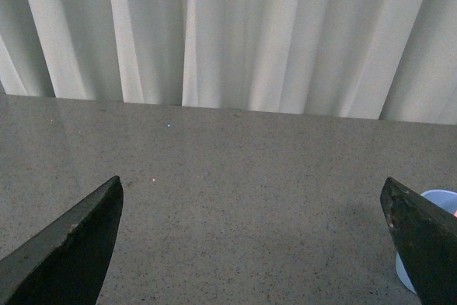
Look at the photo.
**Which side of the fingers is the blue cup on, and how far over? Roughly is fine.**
right 24cm

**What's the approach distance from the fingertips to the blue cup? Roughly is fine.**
17cm

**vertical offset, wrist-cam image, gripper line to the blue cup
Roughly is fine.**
down 17cm

